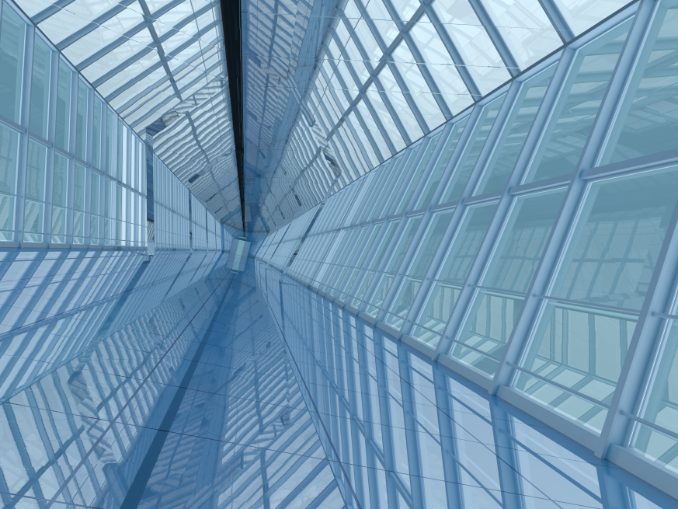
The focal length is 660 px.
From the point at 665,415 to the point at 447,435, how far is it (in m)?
38.4

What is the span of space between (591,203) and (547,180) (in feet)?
96.1

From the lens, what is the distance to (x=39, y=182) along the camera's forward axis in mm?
28824

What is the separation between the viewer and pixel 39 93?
100 ft

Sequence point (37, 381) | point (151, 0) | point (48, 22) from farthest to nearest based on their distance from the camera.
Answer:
point (48, 22) > point (151, 0) > point (37, 381)

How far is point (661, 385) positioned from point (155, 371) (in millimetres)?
38523

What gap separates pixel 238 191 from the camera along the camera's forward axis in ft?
115

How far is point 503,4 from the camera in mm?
7398

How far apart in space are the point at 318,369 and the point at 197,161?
932 inches

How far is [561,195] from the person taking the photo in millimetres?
33251

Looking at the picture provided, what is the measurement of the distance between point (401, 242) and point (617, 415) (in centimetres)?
2124

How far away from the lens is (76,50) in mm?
14634

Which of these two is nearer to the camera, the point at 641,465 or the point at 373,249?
the point at 641,465

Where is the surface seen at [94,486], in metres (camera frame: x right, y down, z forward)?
(-0.78, 0.70, 2.48)

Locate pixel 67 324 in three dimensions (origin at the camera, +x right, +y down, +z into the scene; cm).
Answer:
(-210, 50, 561)

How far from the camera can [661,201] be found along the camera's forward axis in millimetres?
38728

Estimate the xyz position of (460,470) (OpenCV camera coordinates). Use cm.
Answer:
(60, 100, 370)

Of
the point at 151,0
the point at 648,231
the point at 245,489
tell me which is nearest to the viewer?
the point at 245,489

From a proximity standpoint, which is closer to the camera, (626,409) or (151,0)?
(626,409)

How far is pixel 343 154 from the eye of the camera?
2052 centimetres

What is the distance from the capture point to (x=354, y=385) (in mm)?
5635

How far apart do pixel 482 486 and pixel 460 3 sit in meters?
5.58

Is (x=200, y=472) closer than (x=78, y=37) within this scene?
Yes
